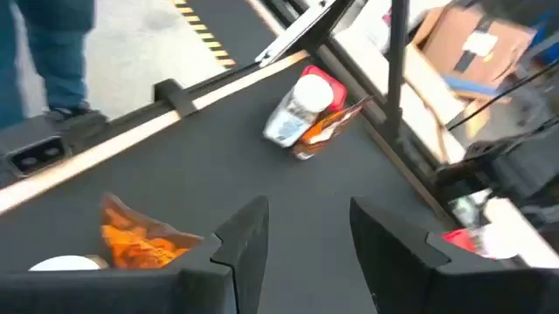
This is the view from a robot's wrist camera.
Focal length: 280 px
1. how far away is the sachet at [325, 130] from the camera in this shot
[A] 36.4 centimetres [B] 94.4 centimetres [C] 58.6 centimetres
[A] 36.4 centimetres
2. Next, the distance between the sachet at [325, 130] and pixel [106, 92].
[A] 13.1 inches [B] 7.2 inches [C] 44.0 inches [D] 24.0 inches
[C] 44.0 inches
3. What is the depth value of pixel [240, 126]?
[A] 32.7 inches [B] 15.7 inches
[B] 15.7 inches
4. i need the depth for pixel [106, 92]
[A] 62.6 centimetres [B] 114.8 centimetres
[B] 114.8 centimetres
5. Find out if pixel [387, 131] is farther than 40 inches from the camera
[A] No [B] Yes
[A] No
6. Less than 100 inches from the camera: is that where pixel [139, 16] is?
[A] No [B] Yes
[B] Yes
